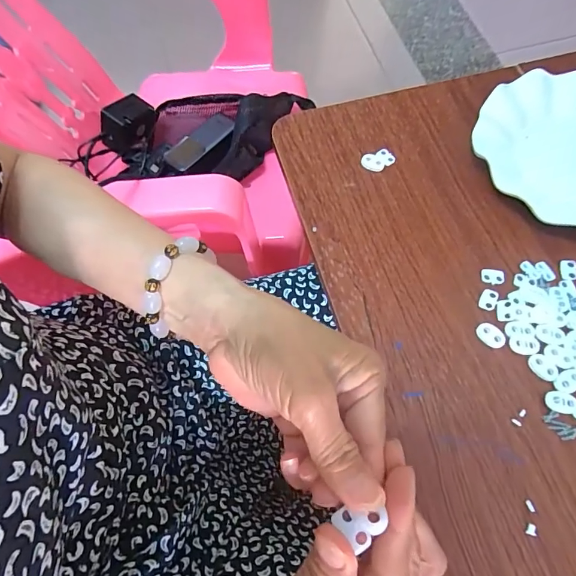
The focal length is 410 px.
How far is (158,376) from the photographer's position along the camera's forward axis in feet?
1.415

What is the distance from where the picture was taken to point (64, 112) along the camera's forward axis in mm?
612

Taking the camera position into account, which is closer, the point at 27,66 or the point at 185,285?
the point at 185,285

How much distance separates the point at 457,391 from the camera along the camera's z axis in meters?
0.322

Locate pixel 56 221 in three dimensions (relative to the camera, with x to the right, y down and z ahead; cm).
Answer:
(-14.9, -4.3, 26.2)

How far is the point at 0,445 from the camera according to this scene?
0.180m

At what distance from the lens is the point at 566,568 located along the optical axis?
0.892 feet

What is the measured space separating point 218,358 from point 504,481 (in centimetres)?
23.5

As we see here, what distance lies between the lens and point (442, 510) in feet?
0.948

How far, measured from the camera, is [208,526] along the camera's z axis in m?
0.407

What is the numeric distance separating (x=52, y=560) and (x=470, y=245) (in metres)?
0.375

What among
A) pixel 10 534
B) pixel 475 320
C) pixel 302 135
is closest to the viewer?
pixel 10 534

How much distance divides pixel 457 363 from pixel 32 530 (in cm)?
29.8

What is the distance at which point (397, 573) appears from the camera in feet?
0.572

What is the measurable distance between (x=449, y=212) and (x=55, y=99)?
576mm

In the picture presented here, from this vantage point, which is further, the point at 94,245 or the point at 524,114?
the point at 524,114

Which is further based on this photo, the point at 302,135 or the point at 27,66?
the point at 27,66

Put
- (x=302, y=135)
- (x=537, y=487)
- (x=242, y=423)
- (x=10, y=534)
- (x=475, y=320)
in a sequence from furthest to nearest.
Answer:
(x=242, y=423) → (x=302, y=135) → (x=475, y=320) → (x=537, y=487) → (x=10, y=534)

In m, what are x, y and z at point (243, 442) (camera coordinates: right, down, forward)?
(-0.058, 0.200, 0.525)

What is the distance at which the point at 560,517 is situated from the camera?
11.16 inches

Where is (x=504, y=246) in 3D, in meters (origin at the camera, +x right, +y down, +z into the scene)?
(0.196, -0.037, 0.367)

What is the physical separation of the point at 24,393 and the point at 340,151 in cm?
33.8

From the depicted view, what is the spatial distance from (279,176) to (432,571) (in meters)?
0.602
